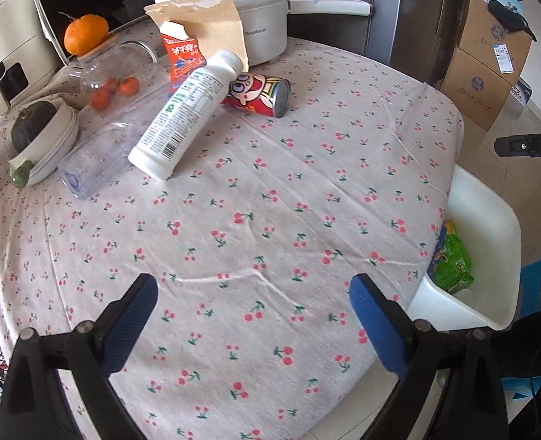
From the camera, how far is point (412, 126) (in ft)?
0.860

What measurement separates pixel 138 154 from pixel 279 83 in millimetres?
170

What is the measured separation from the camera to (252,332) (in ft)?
0.542

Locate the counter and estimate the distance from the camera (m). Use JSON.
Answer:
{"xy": [263, 214], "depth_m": 0.215}

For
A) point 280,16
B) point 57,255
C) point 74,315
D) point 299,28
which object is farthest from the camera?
point 299,28

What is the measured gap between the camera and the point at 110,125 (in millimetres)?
211

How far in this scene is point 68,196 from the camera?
236 millimetres

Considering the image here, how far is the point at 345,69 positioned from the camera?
0.334 meters

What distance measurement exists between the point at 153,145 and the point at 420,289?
33.8 centimetres

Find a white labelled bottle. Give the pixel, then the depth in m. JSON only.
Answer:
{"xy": [186, 115], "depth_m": 0.206}

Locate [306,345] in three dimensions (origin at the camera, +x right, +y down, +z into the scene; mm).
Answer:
(28, 93, 158)

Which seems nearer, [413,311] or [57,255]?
[57,255]

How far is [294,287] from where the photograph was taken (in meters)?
0.182

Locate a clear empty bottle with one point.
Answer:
(109, 152)

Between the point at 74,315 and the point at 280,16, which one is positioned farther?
the point at 280,16

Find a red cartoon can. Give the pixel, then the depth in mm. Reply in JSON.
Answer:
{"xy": [263, 97], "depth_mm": 241}

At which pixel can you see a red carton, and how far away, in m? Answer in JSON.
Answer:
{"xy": [183, 58], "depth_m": 0.290}

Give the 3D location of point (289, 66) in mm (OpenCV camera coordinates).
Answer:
(36, -256, 339)

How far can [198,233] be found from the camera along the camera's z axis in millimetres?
207

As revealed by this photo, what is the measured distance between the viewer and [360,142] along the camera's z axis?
25.1 centimetres

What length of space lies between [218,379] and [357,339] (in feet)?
0.357

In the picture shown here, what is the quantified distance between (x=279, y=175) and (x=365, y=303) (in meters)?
0.166
